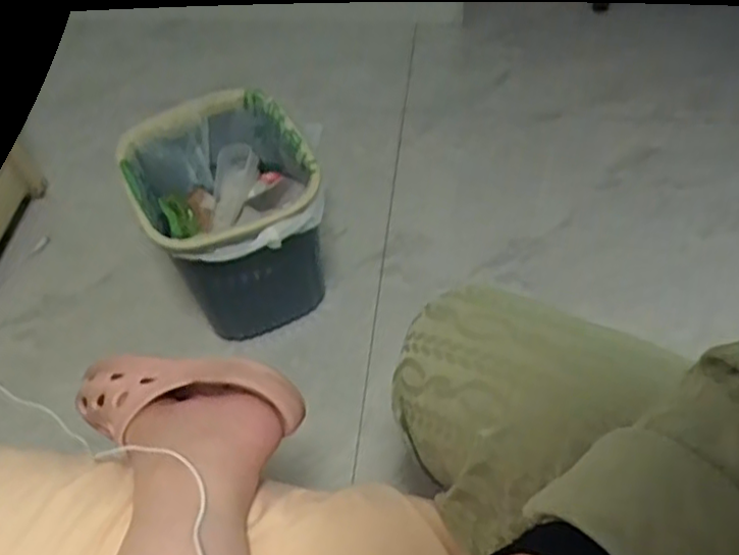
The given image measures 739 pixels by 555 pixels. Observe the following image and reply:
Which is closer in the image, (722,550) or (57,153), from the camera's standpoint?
(722,550)

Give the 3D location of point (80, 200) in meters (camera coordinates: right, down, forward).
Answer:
(-0.584, -0.155, 1.384)

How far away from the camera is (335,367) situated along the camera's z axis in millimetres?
1080

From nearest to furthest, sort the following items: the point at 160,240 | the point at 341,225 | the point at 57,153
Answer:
the point at 160,240
the point at 341,225
the point at 57,153

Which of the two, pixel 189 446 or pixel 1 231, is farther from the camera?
pixel 1 231

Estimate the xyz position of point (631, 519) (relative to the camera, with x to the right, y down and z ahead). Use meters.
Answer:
(0.092, 0.085, 0.242)

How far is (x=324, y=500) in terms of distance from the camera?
1.747 feet

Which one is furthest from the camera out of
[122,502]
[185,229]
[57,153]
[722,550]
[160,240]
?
[57,153]

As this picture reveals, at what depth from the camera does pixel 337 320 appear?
1128 millimetres

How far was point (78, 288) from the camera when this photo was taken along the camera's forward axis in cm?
117.7

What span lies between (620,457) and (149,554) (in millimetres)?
336

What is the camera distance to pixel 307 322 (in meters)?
1.127

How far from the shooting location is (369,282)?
1172 millimetres

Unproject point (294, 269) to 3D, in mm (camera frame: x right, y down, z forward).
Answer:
(-110, -11, 999)

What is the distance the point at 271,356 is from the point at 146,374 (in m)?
0.487

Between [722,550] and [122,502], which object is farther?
[122,502]

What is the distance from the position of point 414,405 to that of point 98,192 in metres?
1.052

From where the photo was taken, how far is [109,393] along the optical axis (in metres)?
0.637

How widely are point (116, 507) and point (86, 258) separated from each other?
814mm

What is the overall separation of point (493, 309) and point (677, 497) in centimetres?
29.1

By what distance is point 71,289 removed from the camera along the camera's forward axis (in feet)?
3.864

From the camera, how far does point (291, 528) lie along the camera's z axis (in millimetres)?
515

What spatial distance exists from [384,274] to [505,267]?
8.01 inches
